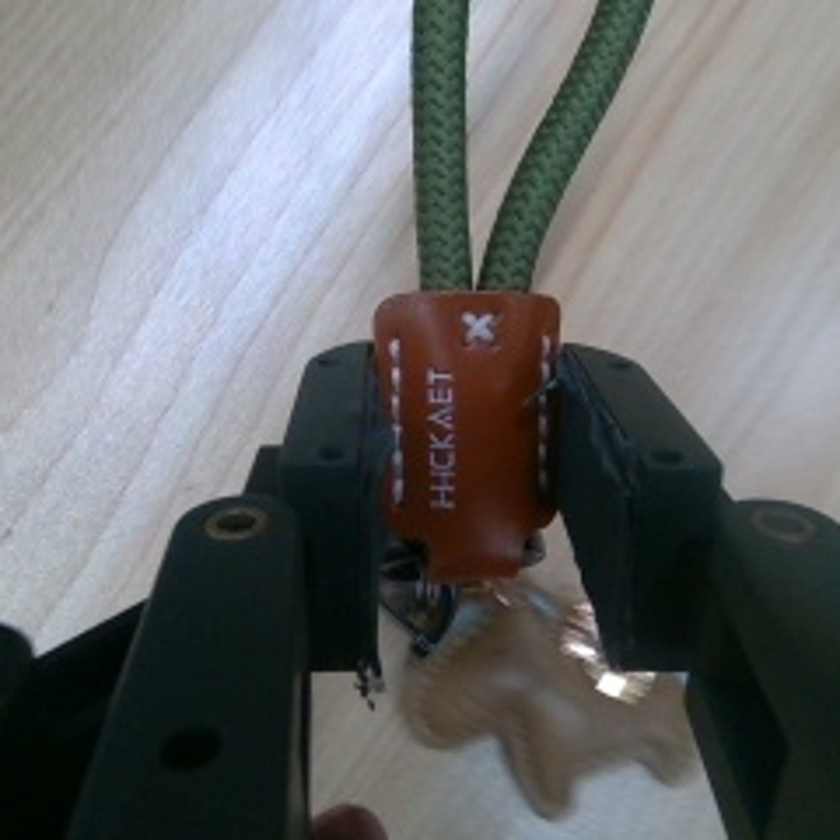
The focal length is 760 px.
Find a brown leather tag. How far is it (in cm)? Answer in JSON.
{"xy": [463, 341], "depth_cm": 9.6}
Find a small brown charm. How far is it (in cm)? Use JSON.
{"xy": [516, 684], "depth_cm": 13.9}
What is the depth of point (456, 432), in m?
0.096
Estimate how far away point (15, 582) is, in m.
0.133
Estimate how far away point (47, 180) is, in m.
0.134
